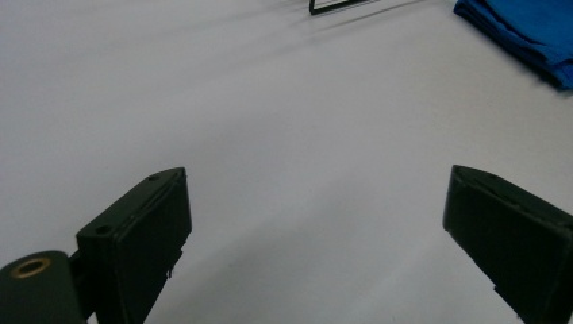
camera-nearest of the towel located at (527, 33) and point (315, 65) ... Point (315, 65).
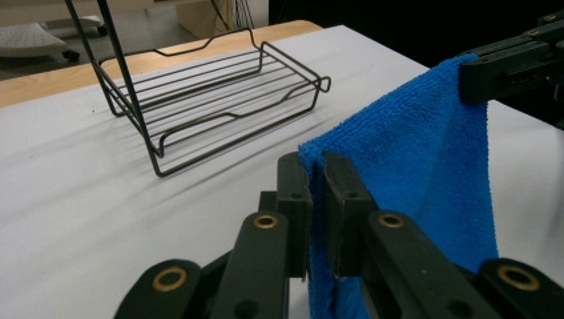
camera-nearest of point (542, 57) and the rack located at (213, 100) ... Point (542, 57).
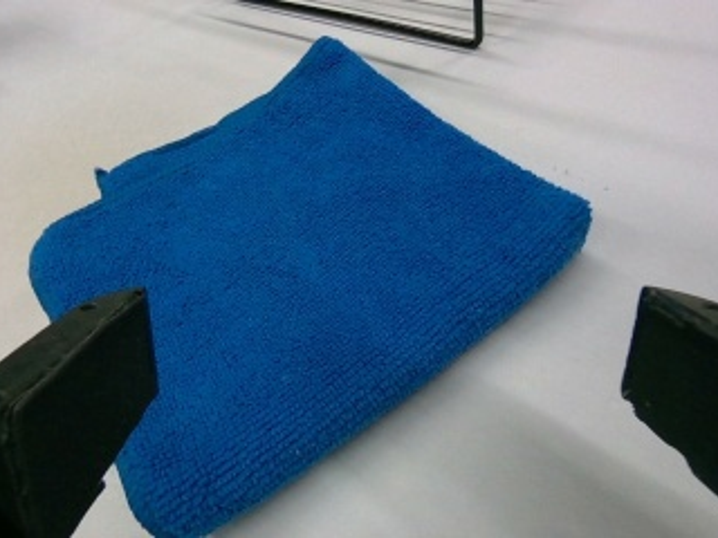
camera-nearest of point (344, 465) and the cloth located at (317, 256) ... Point (344, 465).
